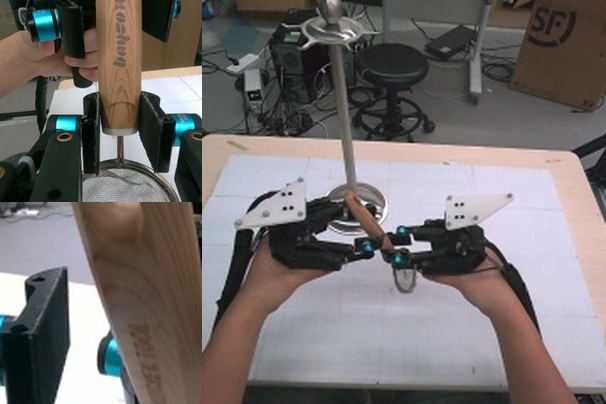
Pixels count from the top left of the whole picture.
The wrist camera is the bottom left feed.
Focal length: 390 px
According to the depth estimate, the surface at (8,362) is 7.7 cm from the camera.
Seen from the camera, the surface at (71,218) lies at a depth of 329.2 cm.
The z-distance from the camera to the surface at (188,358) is 9.7 cm.
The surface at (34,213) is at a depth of 338.7 cm.
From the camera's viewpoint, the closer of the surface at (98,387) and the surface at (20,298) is the surface at (98,387).
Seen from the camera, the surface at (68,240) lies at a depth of 281.0 cm.
